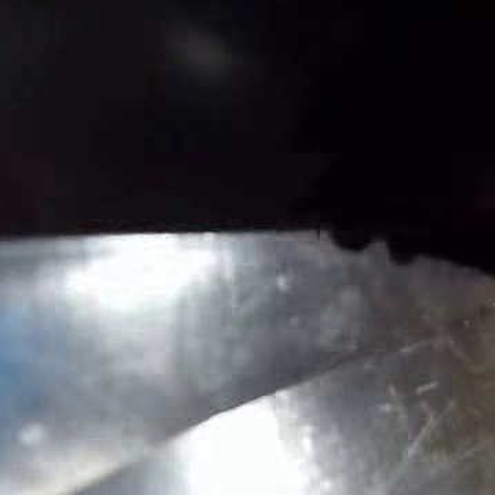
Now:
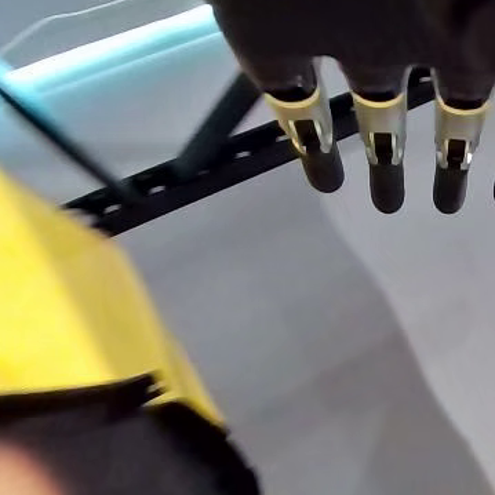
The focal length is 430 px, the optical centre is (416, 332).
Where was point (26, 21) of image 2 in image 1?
out of view
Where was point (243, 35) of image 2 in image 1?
on the gripper
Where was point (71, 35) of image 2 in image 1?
out of view
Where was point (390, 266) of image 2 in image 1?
out of view
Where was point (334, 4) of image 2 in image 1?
on the gripper
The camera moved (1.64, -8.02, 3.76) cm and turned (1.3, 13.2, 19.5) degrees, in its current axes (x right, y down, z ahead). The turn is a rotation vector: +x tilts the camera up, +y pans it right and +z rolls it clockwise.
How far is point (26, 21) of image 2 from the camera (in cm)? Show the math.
Match in image 1: out of view, so can't triangulate
Estimated depth ≈ 76.9 cm
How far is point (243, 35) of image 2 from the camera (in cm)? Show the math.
Match in image 1: it moves with the camera, so can't triangulate
Estimated depth ≈ 7.8 cm
